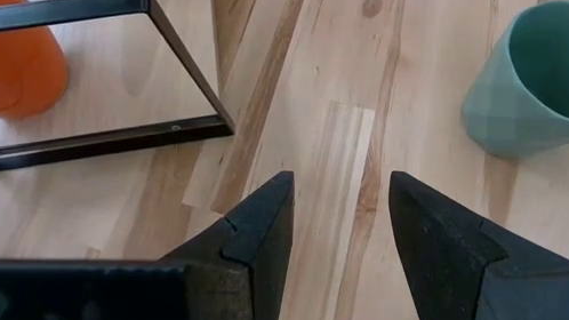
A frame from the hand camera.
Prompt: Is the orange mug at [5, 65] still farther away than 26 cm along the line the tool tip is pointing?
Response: no

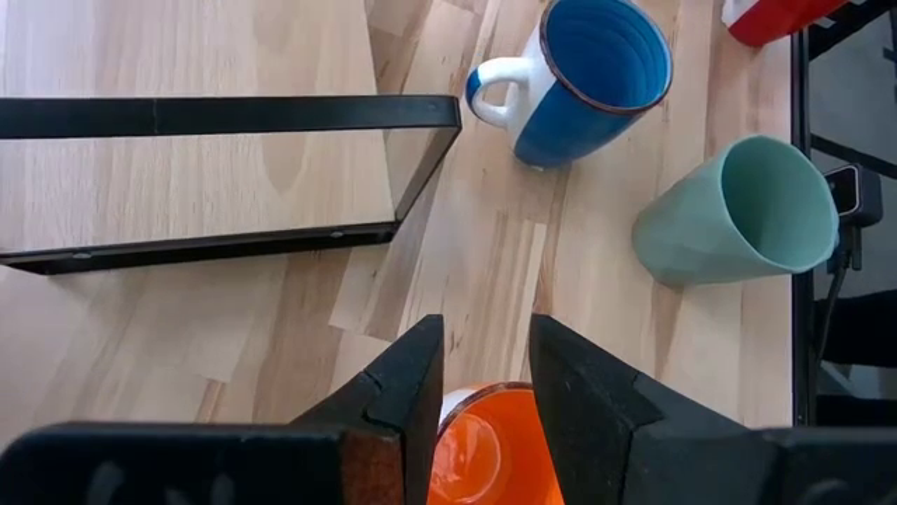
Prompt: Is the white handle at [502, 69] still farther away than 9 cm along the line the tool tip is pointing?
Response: yes

